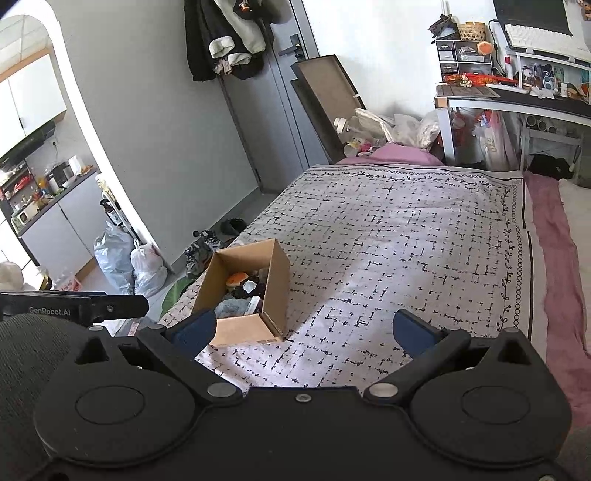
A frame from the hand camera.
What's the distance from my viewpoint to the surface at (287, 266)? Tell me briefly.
The distance from the camera to the surface at (287, 266) is 589 mm.
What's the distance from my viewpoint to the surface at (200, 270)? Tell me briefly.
The distance from the camera to the surface at (200, 270) is 1478 mm.
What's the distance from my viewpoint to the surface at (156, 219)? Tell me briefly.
The distance from the camera to the surface at (156, 219) is 1443 mm.
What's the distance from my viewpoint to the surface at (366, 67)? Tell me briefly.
The distance from the camera to the surface at (366, 67) is 1113 mm.
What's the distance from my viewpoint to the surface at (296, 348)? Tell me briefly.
The distance from the camera to the surface at (296, 348) is 458 mm.
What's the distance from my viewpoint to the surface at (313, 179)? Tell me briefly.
The distance from the camera to the surface at (313, 179) is 937 mm.
